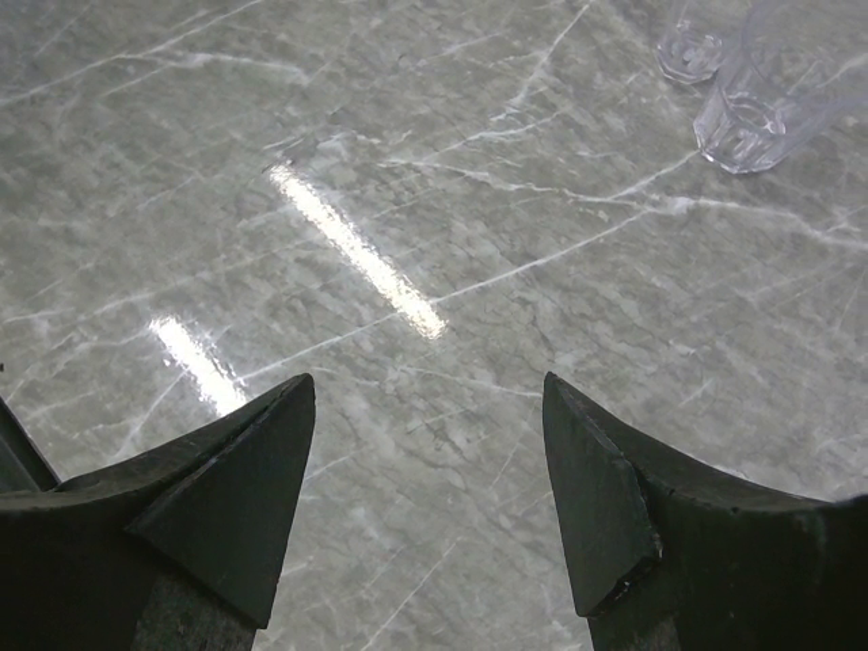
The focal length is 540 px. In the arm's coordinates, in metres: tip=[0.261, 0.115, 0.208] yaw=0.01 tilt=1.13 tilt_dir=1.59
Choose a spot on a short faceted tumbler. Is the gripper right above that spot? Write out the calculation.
Short faceted tumbler: at (794, 71)
Where the gripper would land: (451, 430)
Gap right in the image ≈ 0.258 m
Gap up in the image ≈ 0.262 m
Image right, in the arm's axes = (cos(yaw), sin(yaw)) = (cos(0.01), sin(0.01)) = (1.000, 0.010)
Image up, in the arm's axes = (-sin(yaw), cos(yaw)) = (-0.010, 1.000)
Move = gap right × image right + gap up × image up = 0.258 × (1.000, 0.010) + 0.262 × (-0.010, 1.000) = (0.255, 0.265) m
Goal = tip + move = (0.261, 0.115) + (0.255, 0.265) = (0.516, 0.380) m
Distance to move = √(0.255² + 0.265²) = 0.368 m
Lined up (within 0.02 m)? 0.368 ≥ 0.02, so no
